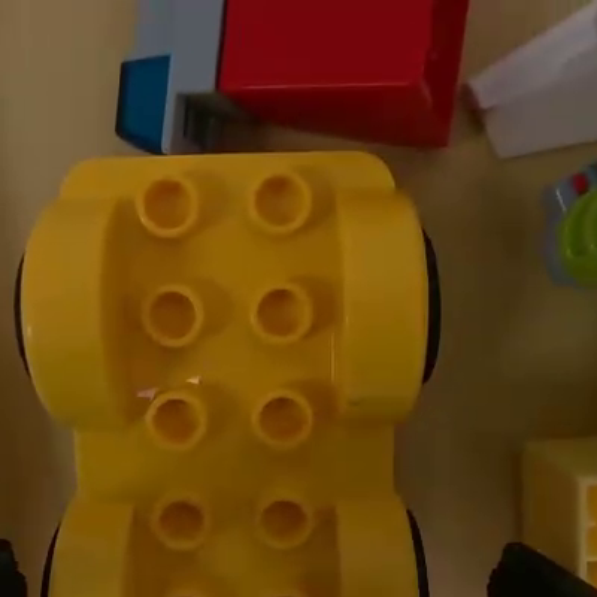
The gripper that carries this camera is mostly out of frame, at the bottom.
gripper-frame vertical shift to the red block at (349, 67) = 2.9 in up
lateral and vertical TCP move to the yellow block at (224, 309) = 0.2 in left and 1.7 in up
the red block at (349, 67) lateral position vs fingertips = 0.5 in right
